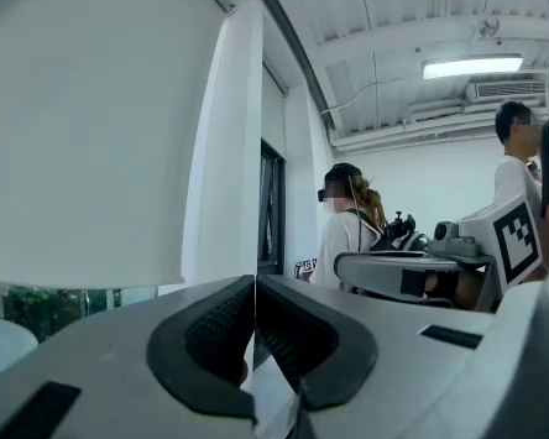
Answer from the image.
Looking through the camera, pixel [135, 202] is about 39.6 centimeters away.
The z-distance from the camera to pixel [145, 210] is 42.2 centimeters.
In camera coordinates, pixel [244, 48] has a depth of 58.2 centimeters.
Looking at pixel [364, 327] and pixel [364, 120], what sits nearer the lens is pixel [364, 327].
